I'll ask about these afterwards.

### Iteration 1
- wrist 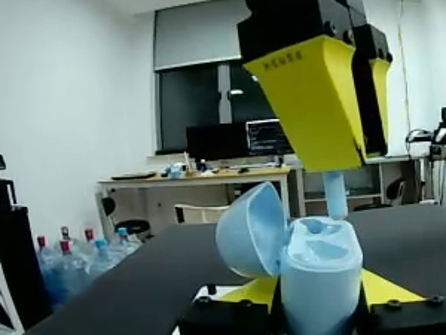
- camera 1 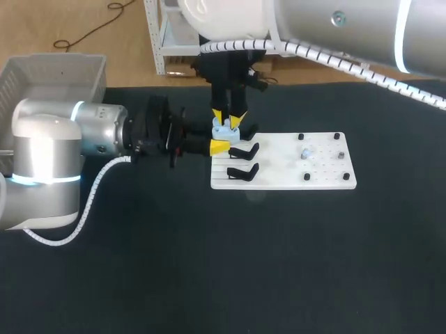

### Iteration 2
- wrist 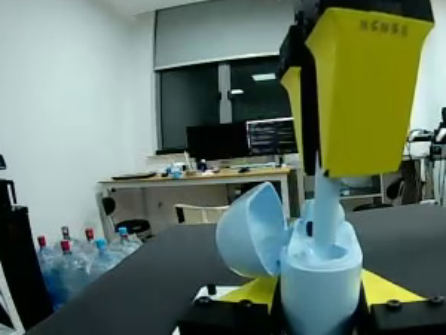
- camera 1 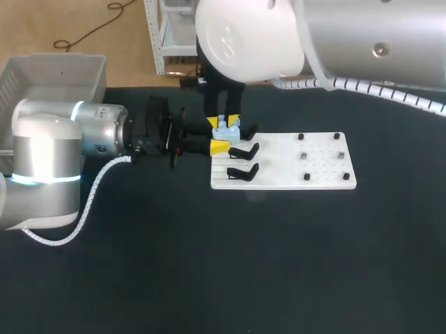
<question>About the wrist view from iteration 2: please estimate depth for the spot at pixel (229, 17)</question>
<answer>In camera coordinates, the spot at pixel (229, 17) has a depth of 2.95 metres.</answer>
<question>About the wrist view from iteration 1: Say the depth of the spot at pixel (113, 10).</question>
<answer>Relative to the camera, the spot at pixel (113, 10) sits at a depth of 2.82 metres.</answer>
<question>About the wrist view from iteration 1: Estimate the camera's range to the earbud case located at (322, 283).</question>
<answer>The distance from the camera to the earbud case located at (322, 283) comes out to 0.08 metres.</answer>
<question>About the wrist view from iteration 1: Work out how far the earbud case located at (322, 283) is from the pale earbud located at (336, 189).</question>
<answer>The earbud case located at (322, 283) and the pale earbud located at (336, 189) are 0.03 metres apart.</answer>
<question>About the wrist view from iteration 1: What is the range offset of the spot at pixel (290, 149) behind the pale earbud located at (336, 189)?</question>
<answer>The spot at pixel (290, 149) sits deeper in the scene than the pale earbud located at (336, 189), by 2.56 metres.</answer>
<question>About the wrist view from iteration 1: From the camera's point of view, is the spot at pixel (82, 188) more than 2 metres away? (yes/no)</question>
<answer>yes</answer>
